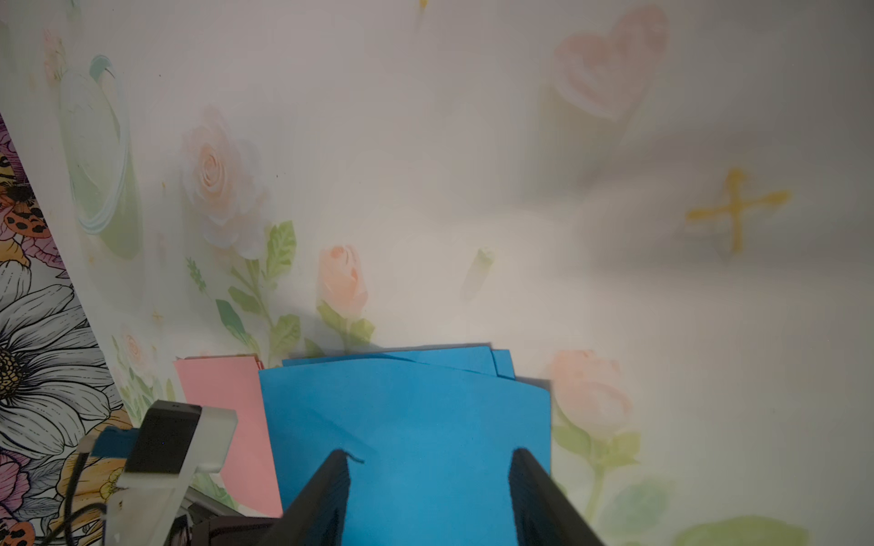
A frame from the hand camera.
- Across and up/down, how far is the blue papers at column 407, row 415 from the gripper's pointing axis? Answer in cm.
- left 1.7 cm, down 8.4 cm
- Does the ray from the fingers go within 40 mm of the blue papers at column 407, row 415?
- no
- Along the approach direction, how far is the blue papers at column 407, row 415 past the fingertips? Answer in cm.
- 9.0 cm
